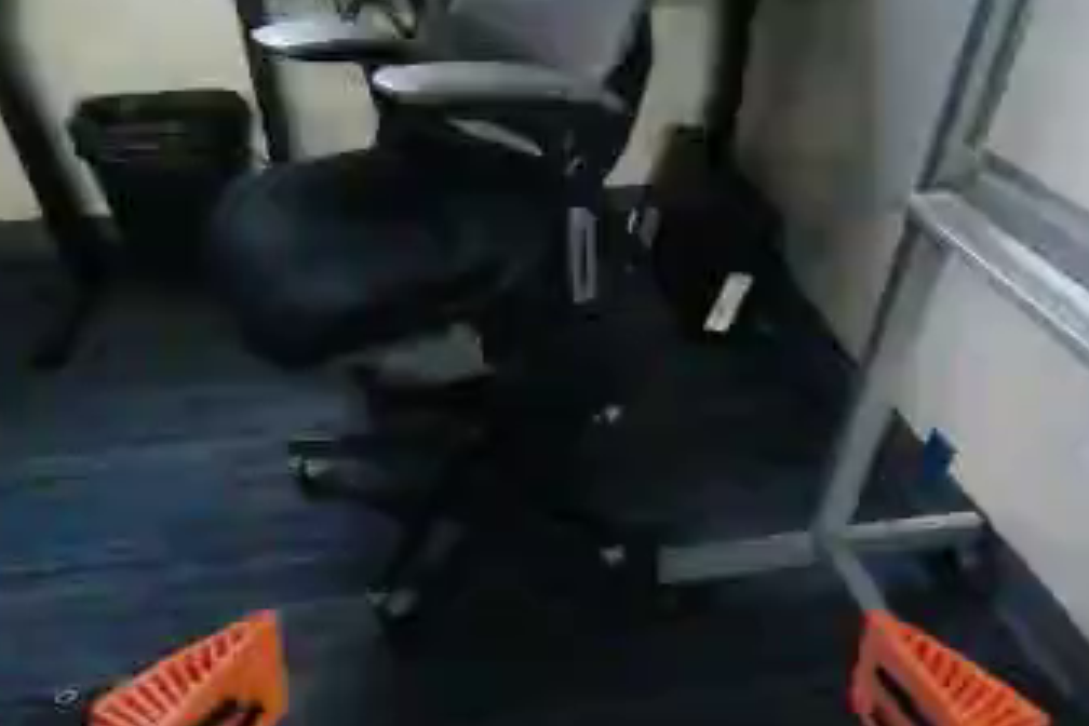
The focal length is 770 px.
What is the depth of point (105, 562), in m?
1.270
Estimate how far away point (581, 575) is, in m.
1.262
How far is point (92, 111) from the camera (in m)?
1.770
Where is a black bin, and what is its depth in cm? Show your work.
Location: (166, 153)
Endpoints: (158, 95), (158, 277)
Apparent span = 277 - 95 = 182 px
True span ≈ 41.9 cm
Depth = focal length * true span / apparent span = 770 * 41.9 / 182 = 177.3 cm
